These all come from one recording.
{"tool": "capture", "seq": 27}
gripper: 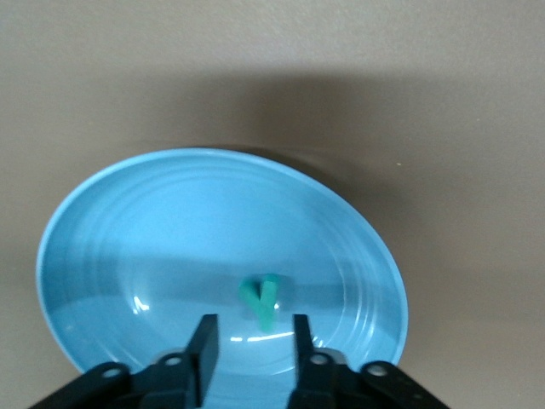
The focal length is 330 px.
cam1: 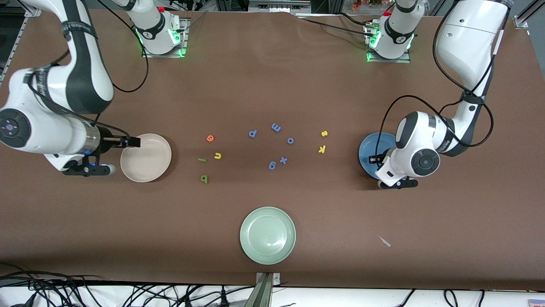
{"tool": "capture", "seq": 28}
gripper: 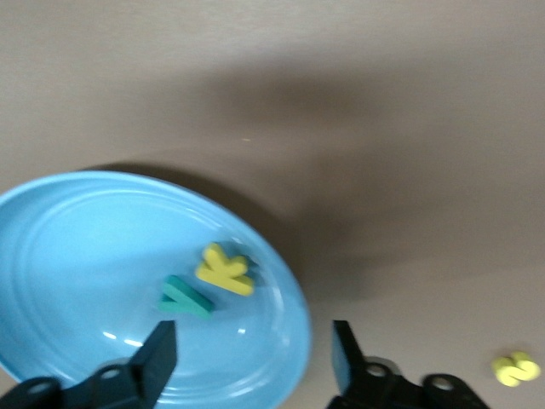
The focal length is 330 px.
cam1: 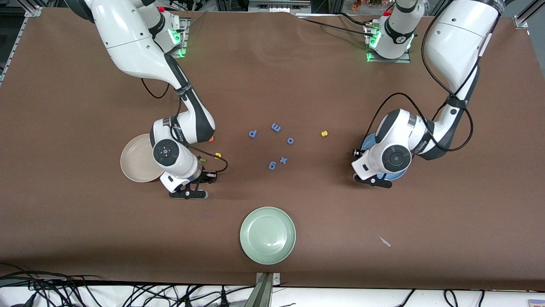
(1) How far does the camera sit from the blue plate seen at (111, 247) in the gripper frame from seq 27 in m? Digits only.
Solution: 0.178
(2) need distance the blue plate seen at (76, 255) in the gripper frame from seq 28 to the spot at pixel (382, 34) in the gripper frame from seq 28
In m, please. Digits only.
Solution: 0.197
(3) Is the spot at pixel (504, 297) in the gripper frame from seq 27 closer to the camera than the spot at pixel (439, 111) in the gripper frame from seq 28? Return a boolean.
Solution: False
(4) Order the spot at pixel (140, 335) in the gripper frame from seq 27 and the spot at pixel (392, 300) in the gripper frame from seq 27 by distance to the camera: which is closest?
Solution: spot at pixel (392, 300) in the gripper frame from seq 27
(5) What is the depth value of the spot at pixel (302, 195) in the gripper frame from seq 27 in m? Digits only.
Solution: 0.154
